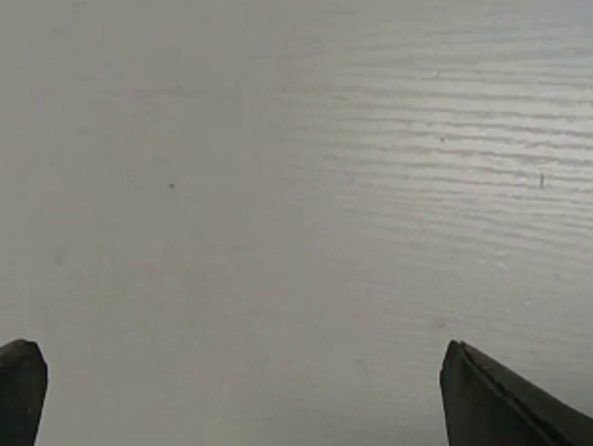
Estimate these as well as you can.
Distance between the point at x=349, y=92 and the point at x=116, y=130 please
(Unit: inches)
4.4 inches
Distance between the point at x=457, y=6 and the point at x=540, y=445 please
(Unit: inches)
8.3 inches
Distance between the point at x=279, y=367 and the point at x=425, y=289 please
(Unit: inches)
2.6 inches
The point at x=116, y=130: less than 10 inches from camera? (yes/no)
no
